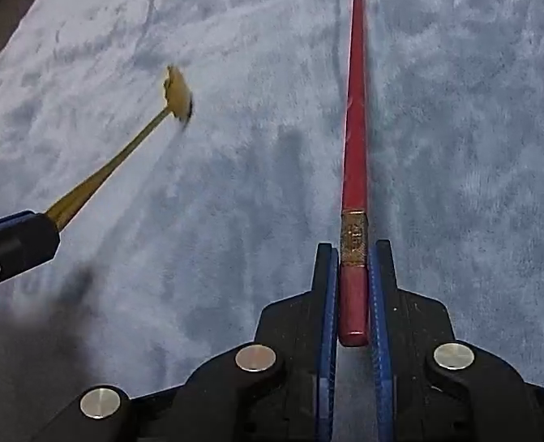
Estimate the distance from the camera to the spot at <517, 121>. Measure in cm.

17.7

How far off is the spot at <408, 434> from whoever took this picture? Measure in cm.

6.9

Of the spot at <495, 124> and the spot at <207, 60>, which one is farther from the camera?

spot at <207, 60>

Estimate the distance from the camera to the spot at <275, 439>. Measure in cm.

7.2

Estimate the camera's range to the spot at <56, 48>. Measure in cm.

33.9

If I'm looking through this camera, how far away is the spot at <481, 137>? Measure in cm.

18.1

